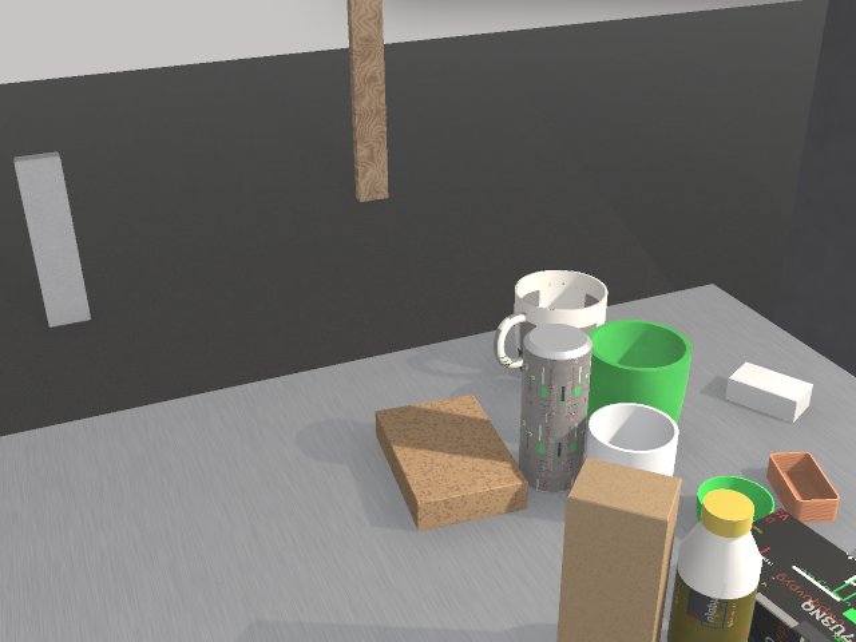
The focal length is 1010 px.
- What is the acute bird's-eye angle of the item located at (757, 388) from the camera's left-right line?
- 40°.
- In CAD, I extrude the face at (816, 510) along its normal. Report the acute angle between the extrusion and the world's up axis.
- 90°.
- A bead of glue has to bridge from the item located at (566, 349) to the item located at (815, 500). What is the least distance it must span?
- 15.4cm.
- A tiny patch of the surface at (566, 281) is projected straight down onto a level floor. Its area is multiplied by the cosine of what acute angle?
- 90°.
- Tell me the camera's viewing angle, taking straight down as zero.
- 62°.
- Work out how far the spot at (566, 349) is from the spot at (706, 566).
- 21.0cm.
